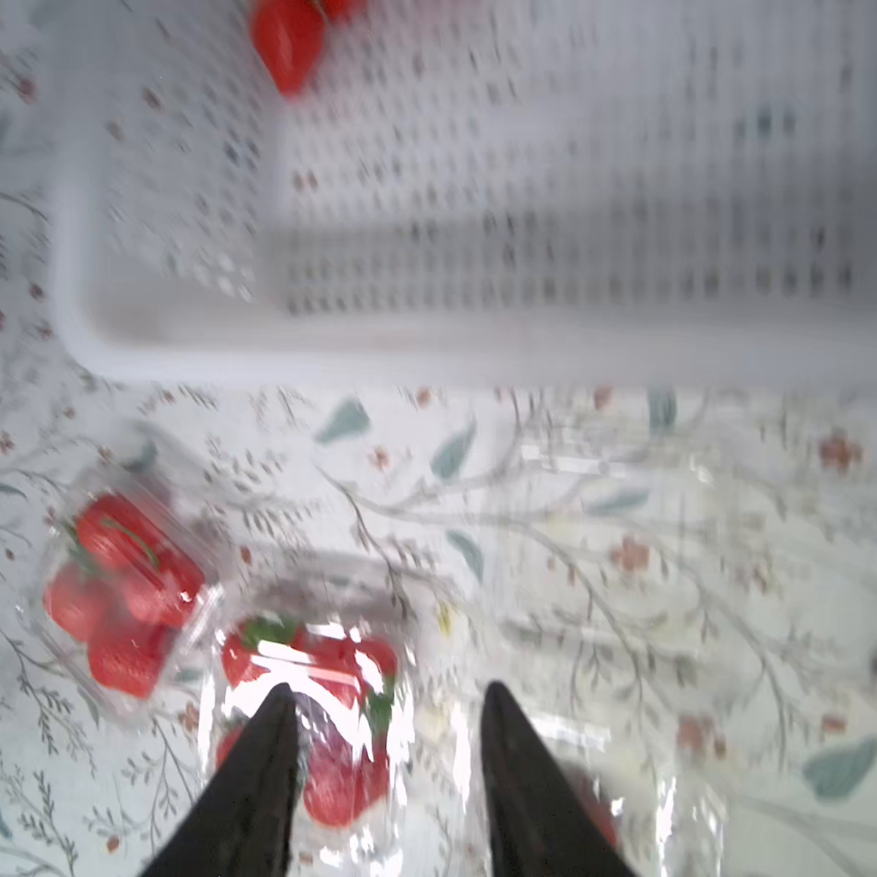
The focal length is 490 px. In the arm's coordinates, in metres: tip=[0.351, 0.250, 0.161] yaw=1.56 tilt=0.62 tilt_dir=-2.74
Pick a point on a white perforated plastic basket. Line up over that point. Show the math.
White perforated plastic basket: pixel (544, 190)
Going straight down, the gripper lands at: (480, 572)
Error right in the picture ≈ 0.033 m
Error up in the picture ≈ 0.172 m
Picture right, in the arm's axes = (cos(yaw), sin(yaw)) = (cos(1.56), sin(1.56)) = (0.011, 1.000)
Picture up, in the arm's axes = (-sin(yaw), cos(yaw)) = (-1.000, 0.011)
Move = error right · picture right + error up · picture up = 0.033 · (0.011, 1.000) + 0.172 · (-1.000, 0.011) = (-0.172, 0.035) m
Target = tip + move = (0.351, 0.250) + (-0.172, 0.035) = (0.179, 0.285) m
Distance to move = √((-0.172)² + 0.035²) = 0.176 m
Lined up before moving (within 0.02 m)? 0.176 ≥ 0.02, so no
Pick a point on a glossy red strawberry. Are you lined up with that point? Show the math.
Glossy red strawberry: pixel (76, 595)
Going straight down, the gripper lands at: (480, 572)
Error right in the picture ≈ -0.212 m
Error up in the picture ≈ -0.017 m
Picture right, in the arm's axes = (cos(yaw), sin(yaw)) = (cos(1.56), sin(1.56)) = (0.011, 1.000)
Picture up, in the arm's axes = (-sin(yaw), cos(yaw)) = (-1.000, 0.011)
Move = error right · picture right + error up · picture up = -0.212 · (0.011, 1.000) + (-0.017) · (-1.000, 0.011) = (0.015, -0.212) m
Target = tip + move = (0.351, 0.250) + (0.015, -0.212) = (0.366, 0.038) m
Distance to move = √(0.015² + (-0.212)²) = 0.213 m
Lined up (within 0.02 m)? 0.213 ≥ 0.02, so no
